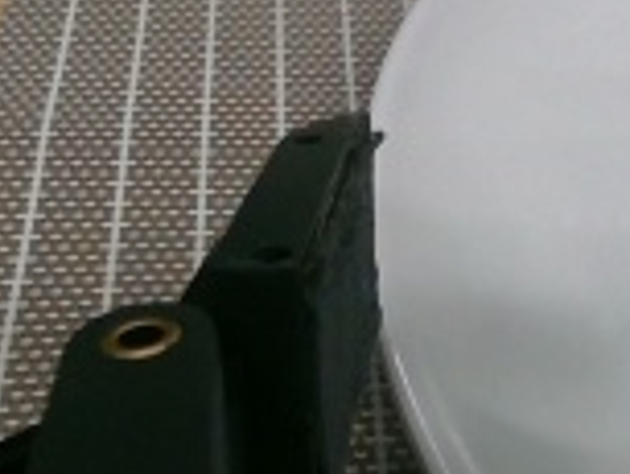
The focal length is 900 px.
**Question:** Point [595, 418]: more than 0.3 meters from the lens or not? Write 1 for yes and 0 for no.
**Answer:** 0

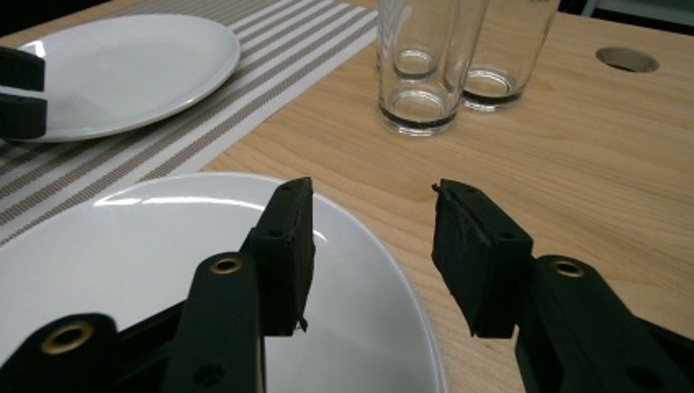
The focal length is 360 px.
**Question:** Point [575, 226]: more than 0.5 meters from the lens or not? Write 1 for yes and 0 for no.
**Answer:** 0

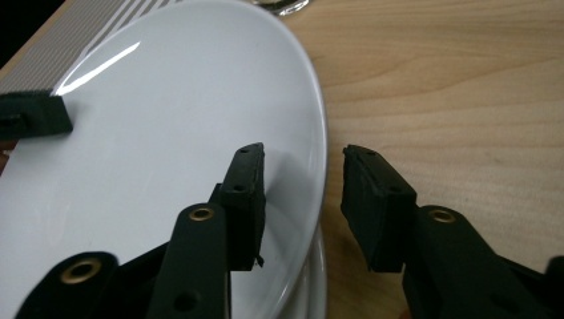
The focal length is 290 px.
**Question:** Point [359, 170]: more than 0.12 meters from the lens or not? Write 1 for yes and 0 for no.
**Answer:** 0

